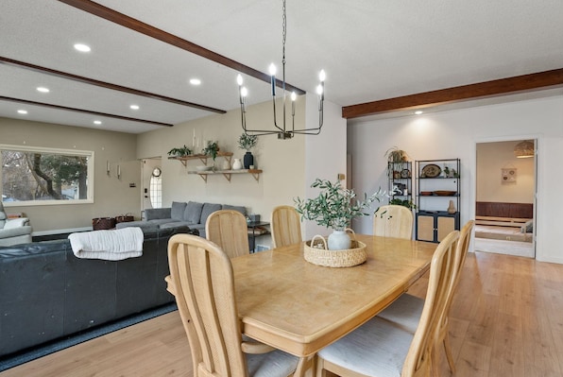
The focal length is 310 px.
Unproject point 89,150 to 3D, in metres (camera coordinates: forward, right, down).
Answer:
(7.80, -4.78, -0.94)

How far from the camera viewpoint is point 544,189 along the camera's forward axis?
4.82 metres

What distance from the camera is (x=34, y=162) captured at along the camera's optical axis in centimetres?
713

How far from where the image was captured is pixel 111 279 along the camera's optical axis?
262 cm

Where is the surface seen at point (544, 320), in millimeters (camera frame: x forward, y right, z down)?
(2779, 2391, 1201)

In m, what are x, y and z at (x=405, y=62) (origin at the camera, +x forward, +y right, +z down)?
(3.48, 1.41, -1.43)

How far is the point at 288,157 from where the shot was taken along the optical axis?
505 centimetres

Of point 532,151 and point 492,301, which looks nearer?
point 492,301

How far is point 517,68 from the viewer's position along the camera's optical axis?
11.8 ft

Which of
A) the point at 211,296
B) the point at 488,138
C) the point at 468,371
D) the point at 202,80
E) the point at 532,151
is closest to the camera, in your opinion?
the point at 211,296

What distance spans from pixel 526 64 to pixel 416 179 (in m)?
2.78

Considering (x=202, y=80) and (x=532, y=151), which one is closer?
(x=202, y=80)

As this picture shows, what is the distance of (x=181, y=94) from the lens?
4.86m

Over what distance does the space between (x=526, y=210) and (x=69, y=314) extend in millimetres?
10222

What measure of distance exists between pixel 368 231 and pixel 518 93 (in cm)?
358

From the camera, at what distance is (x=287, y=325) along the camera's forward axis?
3.70ft

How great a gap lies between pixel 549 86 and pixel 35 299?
18.4 feet

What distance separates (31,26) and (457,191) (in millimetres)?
6191

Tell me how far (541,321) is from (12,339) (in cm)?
425

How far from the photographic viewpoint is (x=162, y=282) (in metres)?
2.95

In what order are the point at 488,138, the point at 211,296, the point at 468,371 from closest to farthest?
the point at 211,296 < the point at 468,371 < the point at 488,138

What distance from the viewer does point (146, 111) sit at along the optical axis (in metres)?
5.99

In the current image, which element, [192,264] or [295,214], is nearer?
[192,264]
